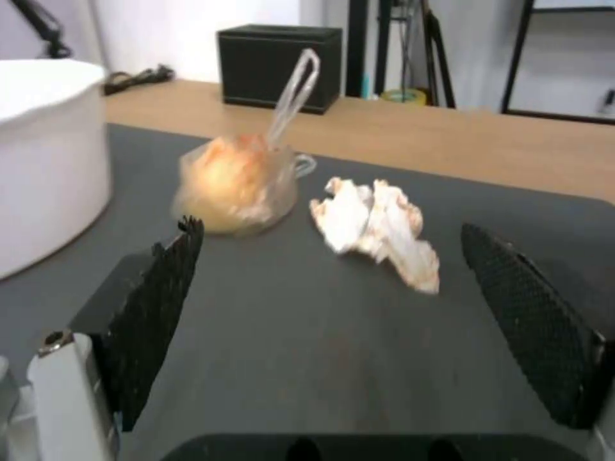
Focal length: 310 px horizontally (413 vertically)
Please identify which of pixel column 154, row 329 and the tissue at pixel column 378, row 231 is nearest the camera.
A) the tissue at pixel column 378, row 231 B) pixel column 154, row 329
B

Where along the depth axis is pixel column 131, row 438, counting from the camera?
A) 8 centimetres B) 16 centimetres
B

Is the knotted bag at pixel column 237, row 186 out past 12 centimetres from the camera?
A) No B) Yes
B

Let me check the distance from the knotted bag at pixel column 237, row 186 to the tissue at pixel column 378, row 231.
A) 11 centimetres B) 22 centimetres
A

